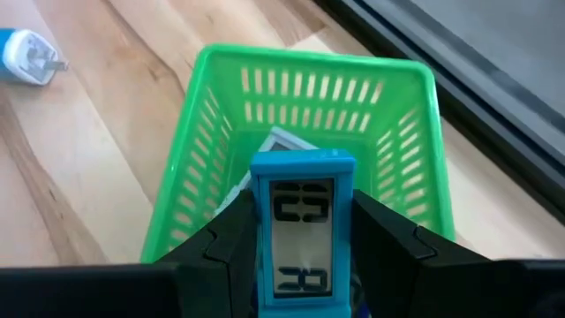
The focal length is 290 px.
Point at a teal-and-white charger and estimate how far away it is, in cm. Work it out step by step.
Location: (30, 63)
Opposite edges: (31, 83), (34, 31)
Apparent size = sqrt((34 - 31)^2 + (83 - 31)^2) = 52 px
True size ≈ 3.3 cm
Distance from the camera = focal length * true size / apparent size = 290 * 3.3 / 52 = 18.4 cm
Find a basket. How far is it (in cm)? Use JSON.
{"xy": [354, 102], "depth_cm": 15.0}
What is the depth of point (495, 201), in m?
0.169
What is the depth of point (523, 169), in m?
0.167
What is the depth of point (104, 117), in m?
0.191
